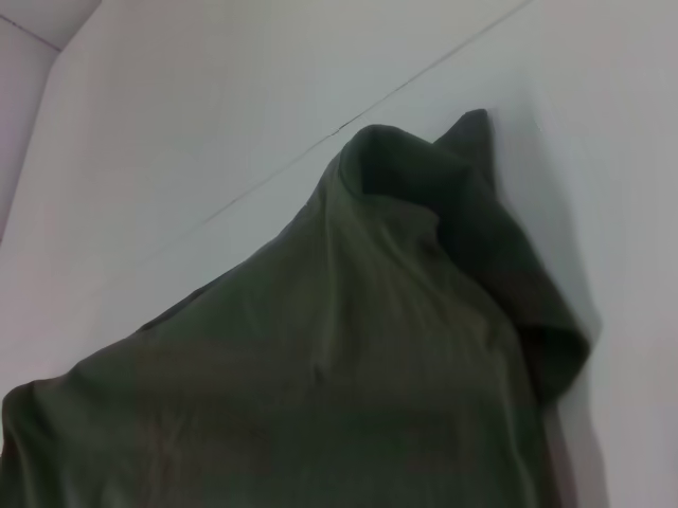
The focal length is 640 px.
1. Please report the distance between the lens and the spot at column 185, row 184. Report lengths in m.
I'd estimate 0.570m.
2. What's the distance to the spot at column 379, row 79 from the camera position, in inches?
Its depth is about 16.2in.
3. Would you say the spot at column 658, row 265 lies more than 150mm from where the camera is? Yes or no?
yes
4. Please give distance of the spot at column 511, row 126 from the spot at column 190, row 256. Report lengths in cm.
It's about 29.0cm.
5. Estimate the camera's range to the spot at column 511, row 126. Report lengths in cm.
Depth: 31.6cm.
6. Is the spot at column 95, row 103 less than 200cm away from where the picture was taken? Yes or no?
yes
